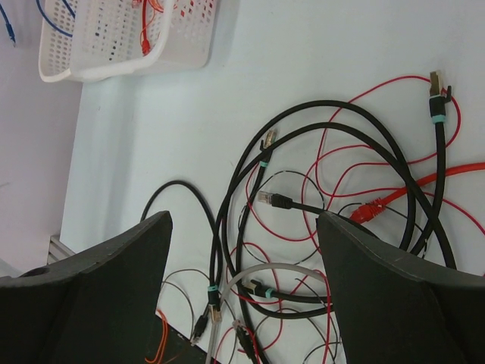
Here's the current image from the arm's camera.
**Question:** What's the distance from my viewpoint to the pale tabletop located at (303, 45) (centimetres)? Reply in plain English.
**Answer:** The camera is separated from the pale tabletop located at (303, 45) by 33.5 centimeters.

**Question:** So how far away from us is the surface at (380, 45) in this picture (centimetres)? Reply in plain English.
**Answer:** The photo places the surface at (380, 45) at a depth of 28.4 centimeters.

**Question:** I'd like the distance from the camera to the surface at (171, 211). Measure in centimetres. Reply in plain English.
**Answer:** In camera coordinates, the surface at (171, 211) has a depth of 45.8 centimeters.

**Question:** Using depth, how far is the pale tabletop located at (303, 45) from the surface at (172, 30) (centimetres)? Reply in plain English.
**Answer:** The estimated distance from the surface at (172, 30) to the pale tabletop located at (303, 45) is 15.1 centimeters.

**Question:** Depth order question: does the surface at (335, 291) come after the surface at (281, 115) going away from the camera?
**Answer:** nope

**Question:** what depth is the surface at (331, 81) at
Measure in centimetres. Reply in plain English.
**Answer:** The surface at (331, 81) has a depth from the camera of 31.2 centimeters.

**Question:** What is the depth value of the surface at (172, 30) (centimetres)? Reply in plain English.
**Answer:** The depth of the surface at (172, 30) is 33.5 centimeters.

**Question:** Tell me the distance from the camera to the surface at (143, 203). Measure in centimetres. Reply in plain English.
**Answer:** The distance from the camera to the surface at (143, 203) is 50.6 centimeters.

